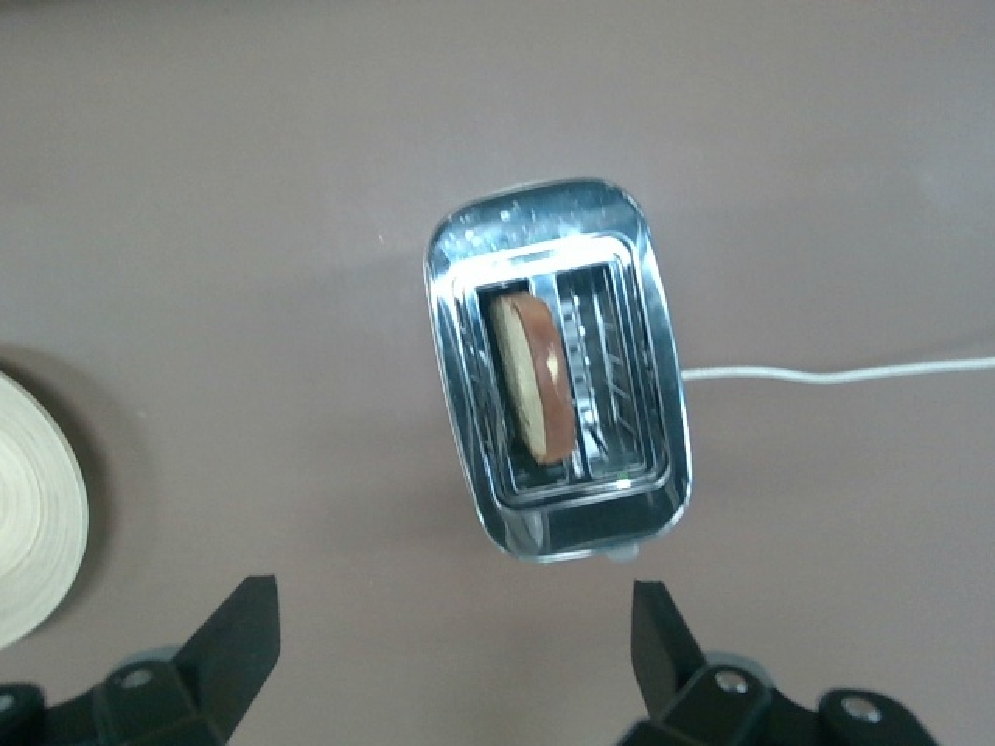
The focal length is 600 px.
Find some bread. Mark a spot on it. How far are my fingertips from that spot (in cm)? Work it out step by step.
Where the fingertips would meet: at (461, 594), depth: about 16.4 cm
Bread: at (530, 345), depth: about 34.4 cm
Forward = object depth - fingertip depth = 34.4 - 16.4 = 18.0 cm
Right of the fingertips: about 2.8 cm
Down from the fingertips: about -7.7 cm
Distance = sqrt(forward^2 + right^2 + down^2) = sqrt(18.0^2 + 2.8^2 + (-7.7)^2) = 19.8 cm
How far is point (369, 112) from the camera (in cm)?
55.5
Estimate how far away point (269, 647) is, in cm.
14.6
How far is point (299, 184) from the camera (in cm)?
56.3
